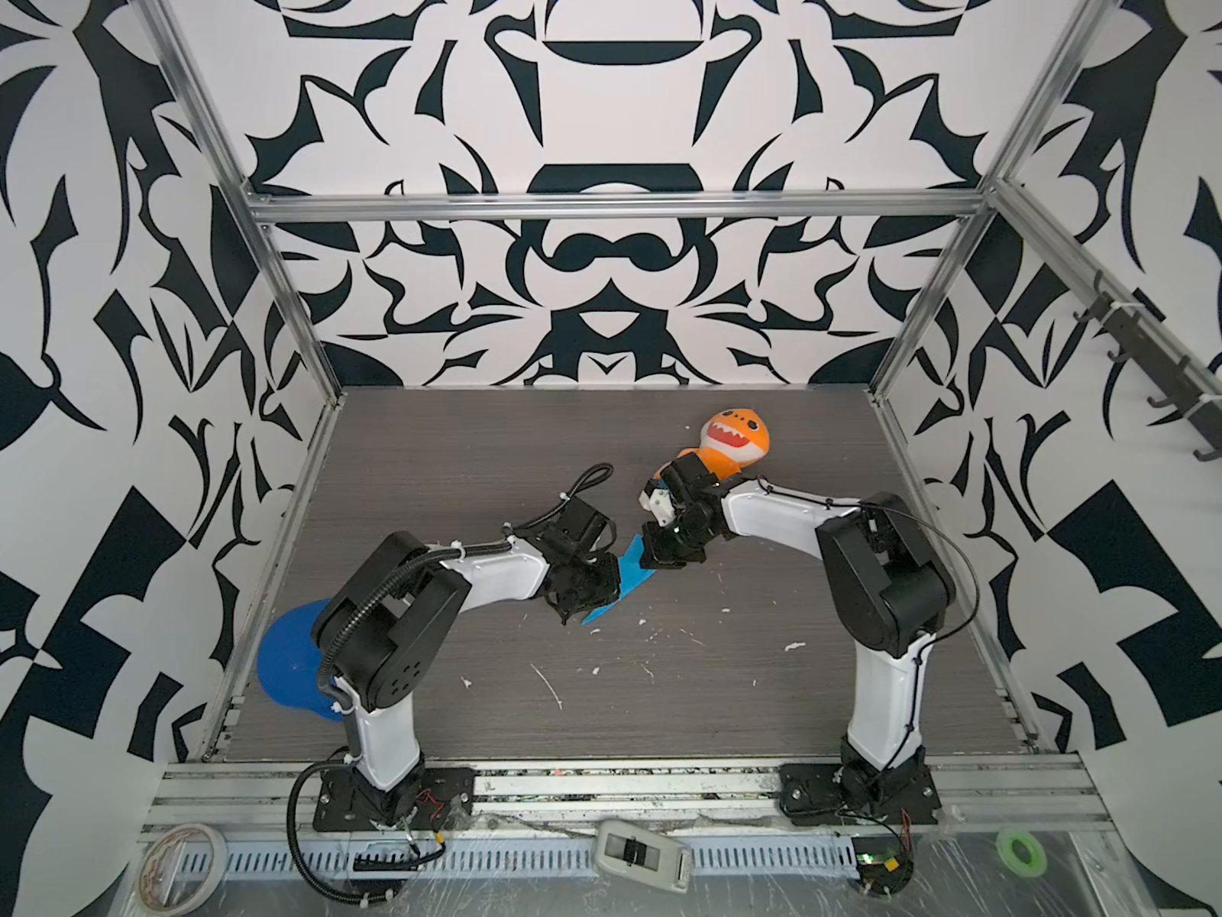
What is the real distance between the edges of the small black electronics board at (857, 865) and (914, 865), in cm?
6.5
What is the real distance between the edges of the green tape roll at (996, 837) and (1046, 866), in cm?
5.7
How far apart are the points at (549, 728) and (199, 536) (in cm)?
58.8
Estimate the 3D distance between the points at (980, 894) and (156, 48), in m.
1.486
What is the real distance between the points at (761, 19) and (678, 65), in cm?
11.8
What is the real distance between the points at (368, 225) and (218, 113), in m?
0.248
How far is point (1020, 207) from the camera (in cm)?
86.6
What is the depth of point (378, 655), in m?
0.477
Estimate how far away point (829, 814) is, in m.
0.737
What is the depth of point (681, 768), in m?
0.789
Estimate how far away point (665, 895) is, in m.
0.680
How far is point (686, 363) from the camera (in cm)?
124.7
